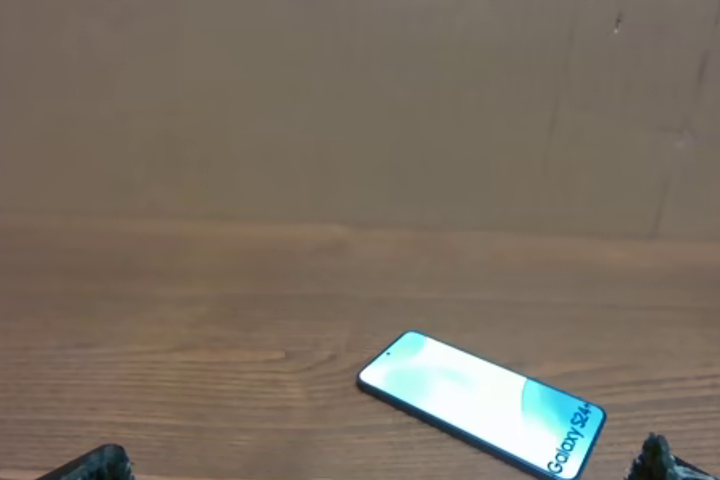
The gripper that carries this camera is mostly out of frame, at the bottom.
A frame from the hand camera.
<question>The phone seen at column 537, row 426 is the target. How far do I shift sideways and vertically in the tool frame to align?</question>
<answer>Right 3.7 inches, down 6.1 inches</answer>
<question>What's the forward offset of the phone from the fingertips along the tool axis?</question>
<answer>7.5 inches</answer>
